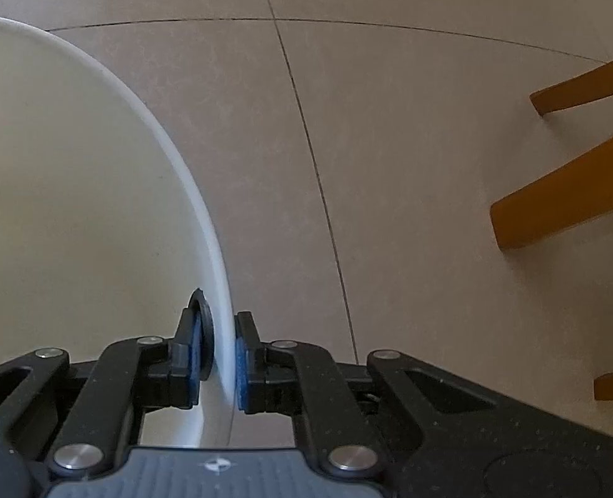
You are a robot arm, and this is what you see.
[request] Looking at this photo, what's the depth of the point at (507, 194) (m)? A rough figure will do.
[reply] 0.57 m.
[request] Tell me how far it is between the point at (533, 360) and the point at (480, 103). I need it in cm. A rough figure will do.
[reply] 34 cm.
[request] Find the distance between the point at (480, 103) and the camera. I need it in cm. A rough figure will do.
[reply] 59 cm.
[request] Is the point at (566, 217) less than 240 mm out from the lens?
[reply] No.
